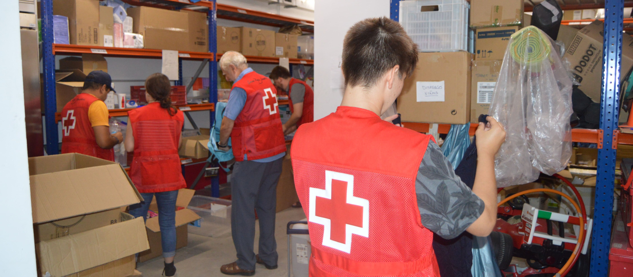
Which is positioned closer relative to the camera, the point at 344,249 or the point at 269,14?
the point at 344,249

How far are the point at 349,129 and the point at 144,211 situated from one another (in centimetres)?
254

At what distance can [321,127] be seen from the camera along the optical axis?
1146 millimetres

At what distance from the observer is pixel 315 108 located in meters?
3.17

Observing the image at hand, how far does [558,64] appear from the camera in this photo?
1.77 metres

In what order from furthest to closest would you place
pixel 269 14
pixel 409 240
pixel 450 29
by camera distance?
pixel 269 14, pixel 450 29, pixel 409 240

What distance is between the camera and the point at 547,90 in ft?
5.77

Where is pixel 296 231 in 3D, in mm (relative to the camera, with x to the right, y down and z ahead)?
(-103, 485, 2188)

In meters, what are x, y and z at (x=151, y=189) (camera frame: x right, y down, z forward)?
(-1.20, 0.37, 3.06)

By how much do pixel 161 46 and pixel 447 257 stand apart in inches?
144

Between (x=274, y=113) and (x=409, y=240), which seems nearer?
(x=409, y=240)

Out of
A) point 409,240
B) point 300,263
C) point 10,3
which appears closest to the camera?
point 10,3

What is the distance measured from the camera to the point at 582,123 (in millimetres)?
2010

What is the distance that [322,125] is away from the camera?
1146 millimetres

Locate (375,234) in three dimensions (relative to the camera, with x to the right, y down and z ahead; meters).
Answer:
(0.15, 0.24, 1.06)

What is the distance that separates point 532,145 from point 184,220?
9.68 ft

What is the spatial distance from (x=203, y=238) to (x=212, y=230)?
13cm

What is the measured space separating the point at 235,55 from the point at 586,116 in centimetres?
237

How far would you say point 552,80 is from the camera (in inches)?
69.2

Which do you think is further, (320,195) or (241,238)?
(241,238)

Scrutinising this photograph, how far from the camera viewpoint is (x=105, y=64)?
12.8 feet

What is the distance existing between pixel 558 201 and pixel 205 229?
10.4ft

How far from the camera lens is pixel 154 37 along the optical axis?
13.8 ft
